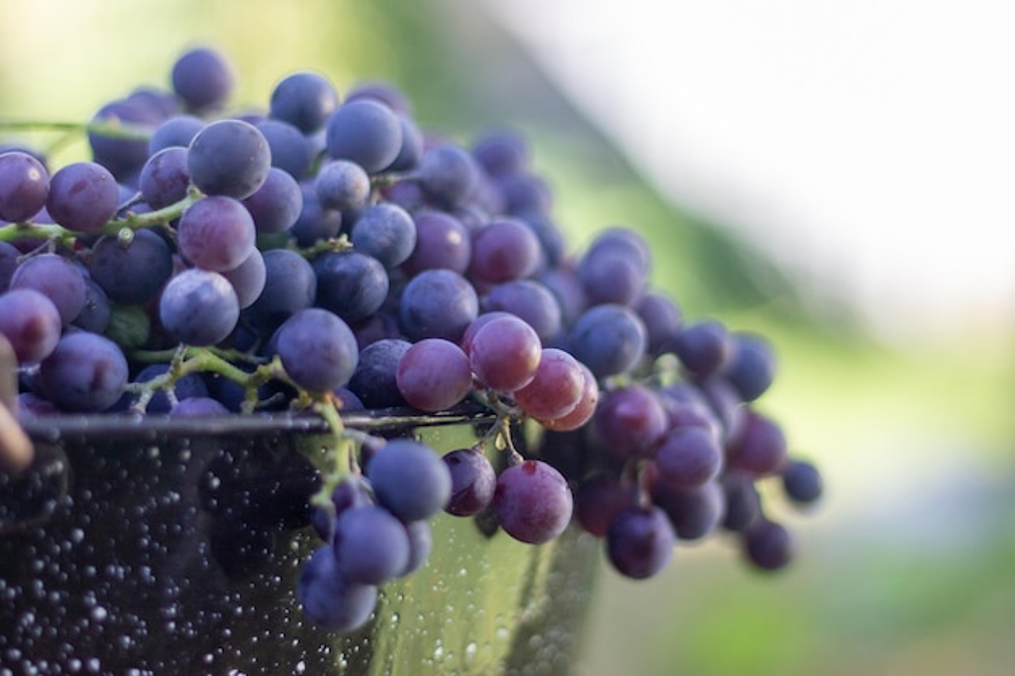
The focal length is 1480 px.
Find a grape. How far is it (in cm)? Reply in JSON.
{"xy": [83, 373], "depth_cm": 29.2}
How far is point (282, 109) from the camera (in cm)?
37.9
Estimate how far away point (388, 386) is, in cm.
31.7
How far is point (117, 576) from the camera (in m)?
0.286
